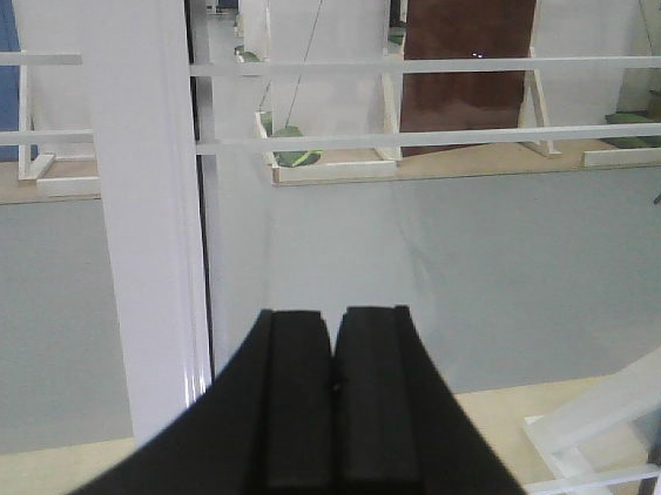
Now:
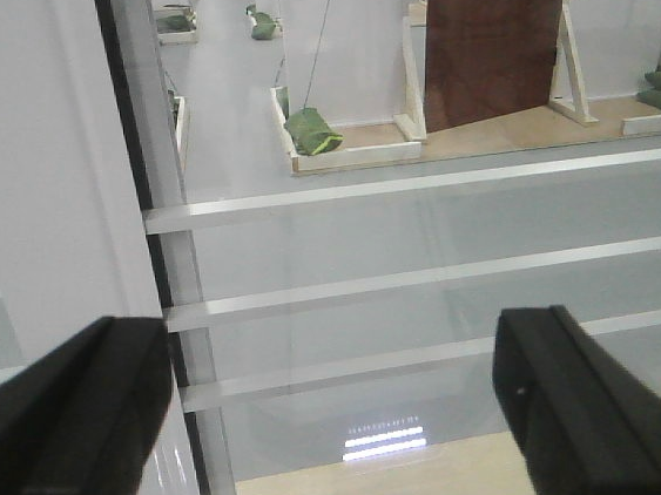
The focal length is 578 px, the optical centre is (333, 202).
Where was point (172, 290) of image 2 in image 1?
[193, 46]
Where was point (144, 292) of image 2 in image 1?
[175, 35]
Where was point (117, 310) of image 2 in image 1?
[154, 50]
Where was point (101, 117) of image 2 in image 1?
out of view
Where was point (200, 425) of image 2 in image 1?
[205, 162]
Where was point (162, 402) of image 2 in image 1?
on the gripper
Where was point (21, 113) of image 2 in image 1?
out of view
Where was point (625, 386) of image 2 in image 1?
on the gripper
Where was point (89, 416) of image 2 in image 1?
on the gripper
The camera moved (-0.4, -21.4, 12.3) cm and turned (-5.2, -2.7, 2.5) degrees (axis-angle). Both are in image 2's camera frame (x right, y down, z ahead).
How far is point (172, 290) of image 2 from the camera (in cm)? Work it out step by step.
In image 1: (193, 46)
Lens distortion: small
Without the rotation = (193, 46) rotated by (5.2, 2.7, -2.5) degrees = (210, -4)
Shift in y = -4 - 290 = -294 px
Pixels from centre = -4 - 202 = -206 px
Depth = (focal length × move down - pixels from centre × move ahead) / shift = (578 × (-21.4) - (-206) × 12.3) / (-294) = (-12369.2 - (-2533.8)) / (-294) = -9835.4 / (-294) = 33.5 cm
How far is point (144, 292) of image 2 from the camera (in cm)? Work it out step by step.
In image 1: (175, 35)
Lens distortion: small
Without the rotation = (175, 35) rotated by (5.2, 2.7, -2.5) degrees = (191, -14)
Shift in y = -14 - 292 = -306 px
Pixels from centre = -14 - 202 = -216 px
Depth = (focal length × move down - pixels from centre × move ahead) / shift = (578 × (-21.4) - (-216) × 12.3) / (-306) = (-12369.2 - (-2656.8)) / (-306) = -9712.4 / (-306) = 31.7 cm
